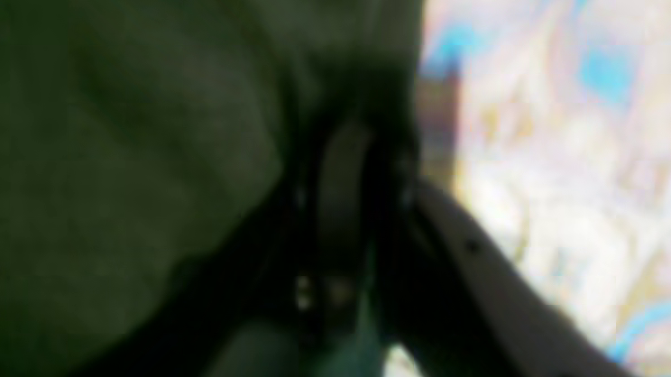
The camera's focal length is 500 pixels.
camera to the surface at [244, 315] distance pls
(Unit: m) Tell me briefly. The surface at [244, 315] appears at a camera distance of 0.068 m.
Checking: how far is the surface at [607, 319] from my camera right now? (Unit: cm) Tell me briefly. Relative to the camera, the surface at [607, 319] sits at a depth of 12.0 cm.
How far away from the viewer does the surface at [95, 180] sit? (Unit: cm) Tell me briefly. The z-distance from the camera to the surface at [95, 180] is 12.2 cm.
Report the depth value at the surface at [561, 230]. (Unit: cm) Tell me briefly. The camera is separated from the surface at [561, 230] by 11.5 cm.
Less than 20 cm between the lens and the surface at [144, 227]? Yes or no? yes
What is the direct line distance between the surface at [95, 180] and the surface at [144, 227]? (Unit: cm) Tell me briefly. The surface at [144, 227] lies at a distance from the surface at [95, 180] of about 1.6 cm.
